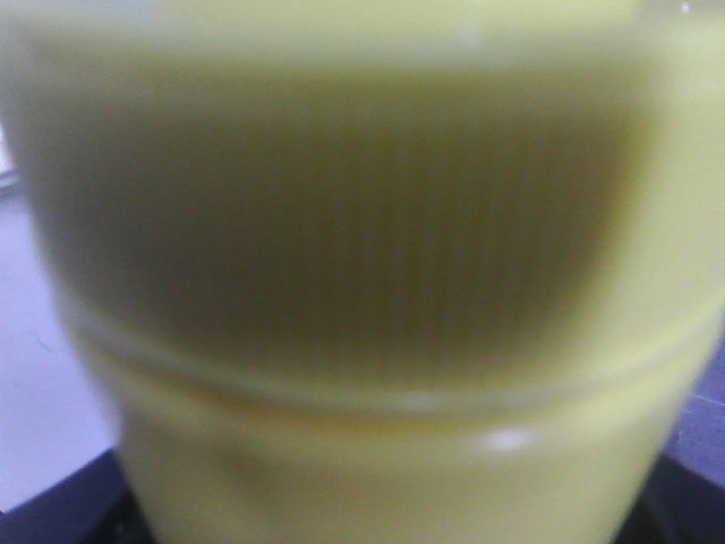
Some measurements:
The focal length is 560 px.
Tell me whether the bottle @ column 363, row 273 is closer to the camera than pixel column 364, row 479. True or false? false
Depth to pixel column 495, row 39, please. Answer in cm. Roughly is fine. 21 cm
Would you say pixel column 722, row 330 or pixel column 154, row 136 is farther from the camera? pixel column 722, row 330
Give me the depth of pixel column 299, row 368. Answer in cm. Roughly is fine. 10 cm
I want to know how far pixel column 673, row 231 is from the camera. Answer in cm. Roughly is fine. 24 cm
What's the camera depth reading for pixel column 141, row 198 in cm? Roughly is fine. 13 cm
